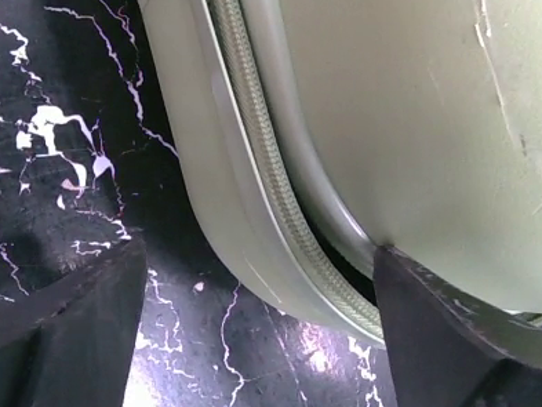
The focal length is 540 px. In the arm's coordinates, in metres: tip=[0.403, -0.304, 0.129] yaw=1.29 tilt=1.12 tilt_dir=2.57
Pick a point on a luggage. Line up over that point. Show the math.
Luggage: pixel (435, 54)
Where the gripper would land: (138, 262)
Offset right in the image ≈ 0.014 m
Offset up in the image ≈ 0.042 m
Image right, in the arm's axes = (cos(yaw), sin(yaw)) = (cos(1.29), sin(1.29)) = (0.277, 0.961)
Image up, in the arm's axes = (-sin(yaw), cos(yaw)) = (-0.961, 0.277)
Move = offset right · image right + offset up · image up = 0.014 · (0.277, 0.961) + 0.042 · (-0.961, 0.277) = (-0.036, 0.025) m
Target = tip + move = (0.403, -0.304) + (-0.036, 0.025) = (0.367, -0.279) m
Length of the move = √((-0.036)² + 0.025²) = 0.044 m
Already lined up (within 0.02 m)? 0.044 ≥ 0.02, so no
